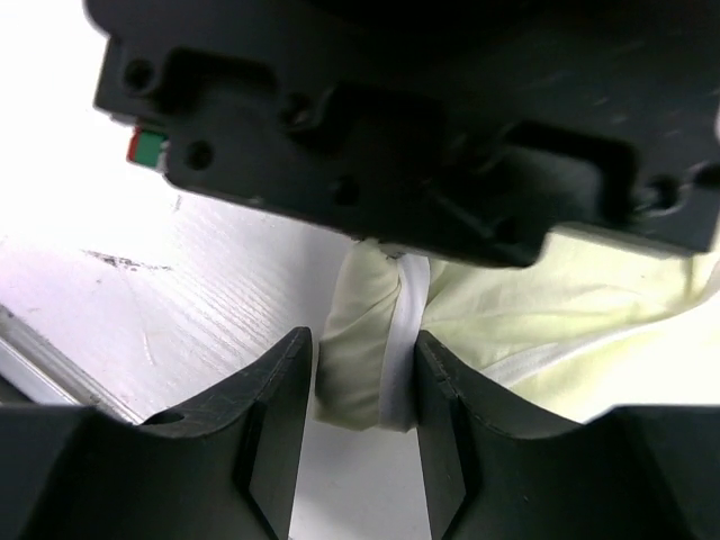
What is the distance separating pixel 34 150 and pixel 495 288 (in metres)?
0.167

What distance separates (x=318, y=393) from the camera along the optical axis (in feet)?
0.454

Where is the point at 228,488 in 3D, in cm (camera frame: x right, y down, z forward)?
(-1.9, 3.3, 6.5)

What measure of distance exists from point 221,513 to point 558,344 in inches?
5.10

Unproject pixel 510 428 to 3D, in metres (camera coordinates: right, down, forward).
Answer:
(0.021, 0.022, 0.061)

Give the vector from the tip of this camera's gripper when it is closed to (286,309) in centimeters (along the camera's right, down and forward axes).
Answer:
(-2.2, -0.4, 0.7)

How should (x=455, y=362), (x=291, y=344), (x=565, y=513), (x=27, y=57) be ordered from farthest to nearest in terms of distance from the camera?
1. (x=27, y=57)
2. (x=291, y=344)
3. (x=455, y=362)
4. (x=565, y=513)

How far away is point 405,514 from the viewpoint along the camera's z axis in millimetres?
160

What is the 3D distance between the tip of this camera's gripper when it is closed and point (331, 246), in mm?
28

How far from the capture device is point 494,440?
0.168 ft

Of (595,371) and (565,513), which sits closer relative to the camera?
(565,513)

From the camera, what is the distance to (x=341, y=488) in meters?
0.159

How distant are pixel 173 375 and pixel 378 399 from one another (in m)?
0.075

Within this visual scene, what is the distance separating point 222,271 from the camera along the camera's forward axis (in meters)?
0.156

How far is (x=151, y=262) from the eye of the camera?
0.155m

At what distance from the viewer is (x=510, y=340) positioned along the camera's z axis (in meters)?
0.156

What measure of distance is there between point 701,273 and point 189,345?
0.187 metres

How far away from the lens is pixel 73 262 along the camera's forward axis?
154 millimetres

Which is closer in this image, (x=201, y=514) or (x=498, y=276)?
(x=201, y=514)

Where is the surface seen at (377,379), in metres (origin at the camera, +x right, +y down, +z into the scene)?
(0.006, 0.033, 0.132)

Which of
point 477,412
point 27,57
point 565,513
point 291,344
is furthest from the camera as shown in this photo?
point 27,57

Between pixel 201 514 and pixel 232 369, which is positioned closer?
pixel 201 514

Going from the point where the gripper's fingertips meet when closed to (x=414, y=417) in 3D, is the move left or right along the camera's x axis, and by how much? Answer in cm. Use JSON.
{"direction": "right", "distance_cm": 2.0}

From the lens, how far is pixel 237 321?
0.513 feet

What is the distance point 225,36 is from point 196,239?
113 mm

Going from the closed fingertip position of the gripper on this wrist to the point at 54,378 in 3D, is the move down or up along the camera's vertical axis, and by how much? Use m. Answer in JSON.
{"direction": "down", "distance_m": 0.020}

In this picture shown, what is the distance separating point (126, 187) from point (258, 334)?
69mm
